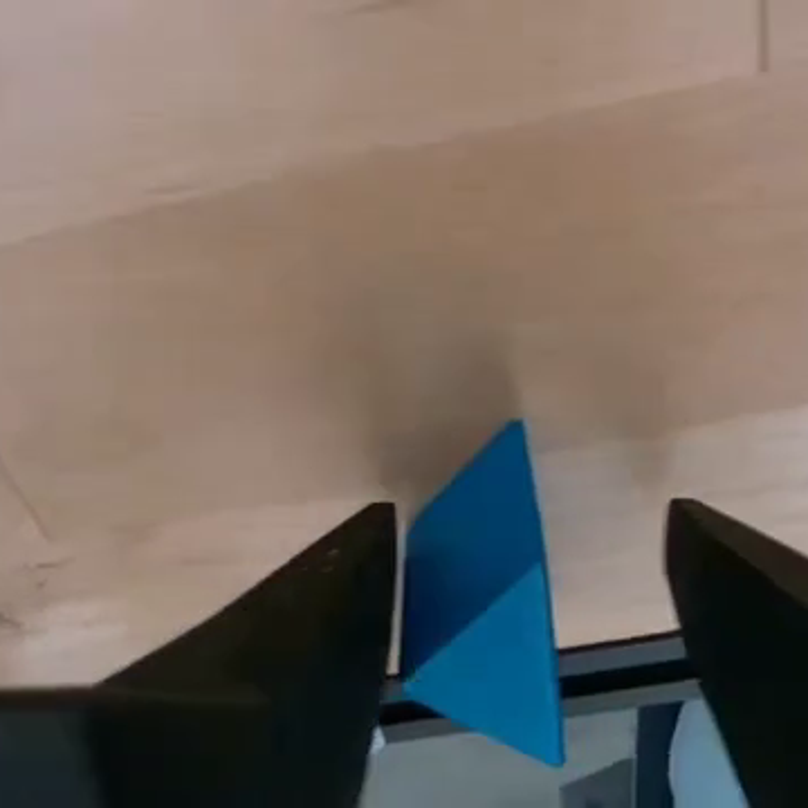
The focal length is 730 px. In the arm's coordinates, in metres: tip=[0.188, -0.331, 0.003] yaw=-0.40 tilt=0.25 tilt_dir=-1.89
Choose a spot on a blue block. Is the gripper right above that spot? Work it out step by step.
Blue block: pixel (485, 595)
Spot straight below the gripper: (524, 537)
Gap right in the picture ≈ -0.007 m
Gap up in the picture ≈ 0.008 m, ignoring height (the point only appears below the landing spot because of the viewpoint)
Picture right, in the arm's axes = (cos(yaw), sin(yaw)) = (cos(-0.40), sin(-0.40)) = (0.921, -0.389)
Picture up, in the arm's axes = (-sin(yaw), cos(yaw)) = (0.389, 0.921)
Move = gap right × picture right + gap up × picture up = -0.007 × (0.921, -0.389) + 0.008 × (0.389, 0.921) = (-0.003, 0.010) m
New position = tip + move = (0.188, -0.331) + (-0.003, 0.010) = (0.185, -0.321) m
Distance to move = √((-0.003)² + 0.010²) = 0.010 m
Lined up (within 0.02 m)? 0.010 < 0.02, so yes
